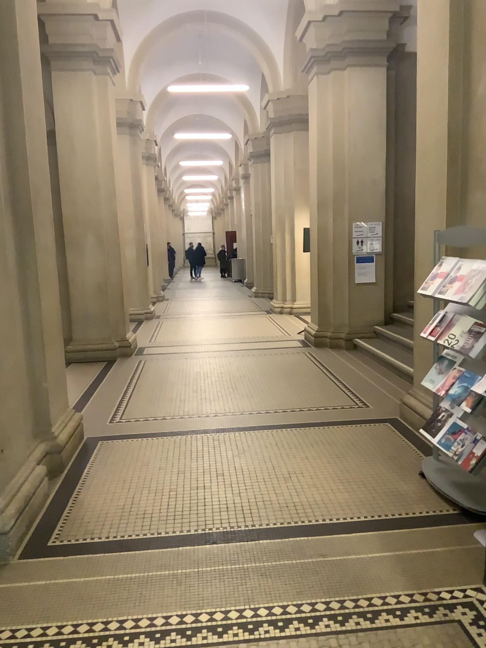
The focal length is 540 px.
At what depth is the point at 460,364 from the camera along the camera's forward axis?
3088 mm

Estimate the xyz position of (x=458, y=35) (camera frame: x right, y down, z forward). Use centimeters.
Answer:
(149, -194, 370)

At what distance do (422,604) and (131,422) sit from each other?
9.94 feet

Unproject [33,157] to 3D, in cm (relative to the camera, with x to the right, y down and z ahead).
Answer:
(-142, -109, 364)

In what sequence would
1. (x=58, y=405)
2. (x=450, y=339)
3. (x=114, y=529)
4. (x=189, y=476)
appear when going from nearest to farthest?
1. (x=114, y=529)
2. (x=450, y=339)
3. (x=189, y=476)
4. (x=58, y=405)

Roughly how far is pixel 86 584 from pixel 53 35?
3.85 metres

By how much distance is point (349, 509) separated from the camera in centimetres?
311

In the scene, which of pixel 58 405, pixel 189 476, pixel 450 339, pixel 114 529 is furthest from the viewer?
pixel 58 405

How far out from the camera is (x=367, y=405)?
4.93m

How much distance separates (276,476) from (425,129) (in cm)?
287

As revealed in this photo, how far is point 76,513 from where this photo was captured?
10.3 feet

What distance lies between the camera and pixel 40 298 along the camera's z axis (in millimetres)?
3682

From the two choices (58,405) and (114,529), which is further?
(58,405)

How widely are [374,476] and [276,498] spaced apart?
2.36ft

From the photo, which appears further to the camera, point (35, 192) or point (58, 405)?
point (58, 405)

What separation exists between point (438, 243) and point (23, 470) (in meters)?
3.17

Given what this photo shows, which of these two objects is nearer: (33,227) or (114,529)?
(114,529)

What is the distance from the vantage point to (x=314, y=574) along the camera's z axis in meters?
2.50

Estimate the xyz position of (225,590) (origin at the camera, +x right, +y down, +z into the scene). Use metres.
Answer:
(-0.07, 1.23, 2.41)

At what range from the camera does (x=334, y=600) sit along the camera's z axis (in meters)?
2.32

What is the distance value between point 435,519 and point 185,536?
1375 millimetres

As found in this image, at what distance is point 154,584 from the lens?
2.46m

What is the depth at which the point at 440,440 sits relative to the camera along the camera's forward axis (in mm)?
3299
